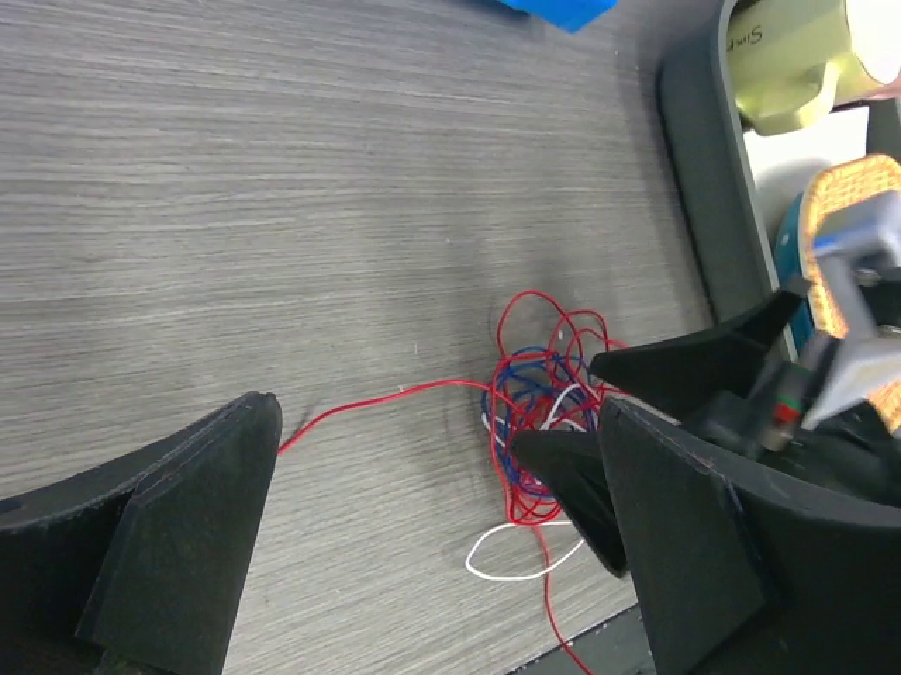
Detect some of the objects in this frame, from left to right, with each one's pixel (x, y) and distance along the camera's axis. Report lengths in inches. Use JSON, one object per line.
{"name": "gray plastic bin", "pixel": [698, 113], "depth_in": 14.3}
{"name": "green mug", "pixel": [790, 62], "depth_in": 13.5}

